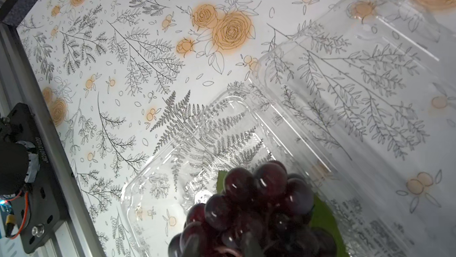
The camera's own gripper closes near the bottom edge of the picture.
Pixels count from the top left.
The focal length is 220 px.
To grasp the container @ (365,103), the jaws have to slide right.
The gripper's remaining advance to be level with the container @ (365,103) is 10.1 centimeters.
